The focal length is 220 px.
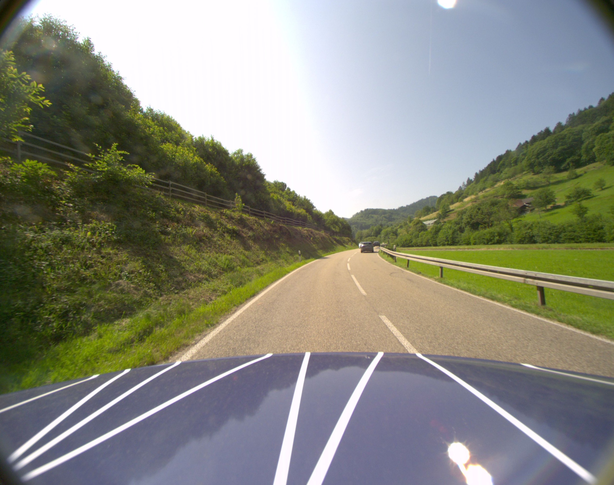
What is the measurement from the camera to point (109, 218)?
6.89 metres

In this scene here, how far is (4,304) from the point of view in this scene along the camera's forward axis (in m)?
3.43

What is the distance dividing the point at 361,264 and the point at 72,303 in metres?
15.5

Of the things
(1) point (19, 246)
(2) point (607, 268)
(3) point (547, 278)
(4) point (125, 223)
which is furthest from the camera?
(2) point (607, 268)

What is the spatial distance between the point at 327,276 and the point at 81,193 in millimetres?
9776

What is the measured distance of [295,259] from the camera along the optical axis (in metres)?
18.5

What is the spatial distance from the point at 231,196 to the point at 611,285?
106 feet

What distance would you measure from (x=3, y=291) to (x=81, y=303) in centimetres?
97

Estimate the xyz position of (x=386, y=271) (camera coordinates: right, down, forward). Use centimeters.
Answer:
(460, 155, 1264)

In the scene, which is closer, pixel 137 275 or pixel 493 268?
pixel 137 275

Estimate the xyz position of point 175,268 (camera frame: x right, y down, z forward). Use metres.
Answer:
(-4.15, 0.75, 6.74)

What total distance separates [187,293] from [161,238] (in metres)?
3.15

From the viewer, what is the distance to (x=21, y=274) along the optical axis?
12.6ft

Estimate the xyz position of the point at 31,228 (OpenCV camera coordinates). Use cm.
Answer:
(-625, -36, 487)

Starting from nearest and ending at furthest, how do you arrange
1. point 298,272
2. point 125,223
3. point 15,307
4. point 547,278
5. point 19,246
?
point 15,307
point 19,246
point 125,223
point 298,272
point 547,278

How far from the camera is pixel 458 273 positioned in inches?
295

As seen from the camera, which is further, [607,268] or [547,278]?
[607,268]

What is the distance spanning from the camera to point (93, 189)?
737 cm

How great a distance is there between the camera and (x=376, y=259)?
2087cm

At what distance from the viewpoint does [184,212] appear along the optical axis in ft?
36.6

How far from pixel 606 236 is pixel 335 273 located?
94.8 meters

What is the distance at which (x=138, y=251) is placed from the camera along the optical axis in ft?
20.9
